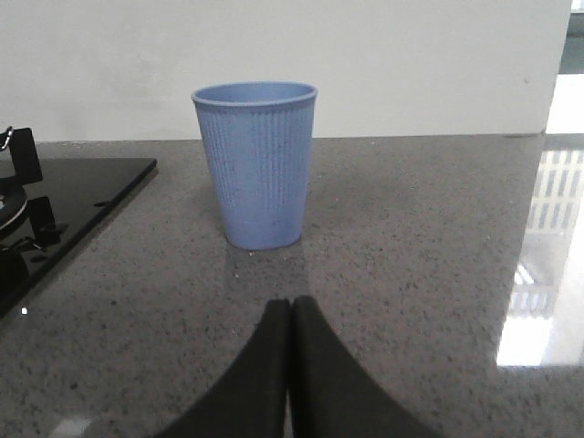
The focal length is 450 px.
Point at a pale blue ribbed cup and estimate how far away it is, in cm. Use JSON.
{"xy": [256, 164], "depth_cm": 27.0}
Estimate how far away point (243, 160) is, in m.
0.269
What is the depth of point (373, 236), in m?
0.333
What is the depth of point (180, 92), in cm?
56.4
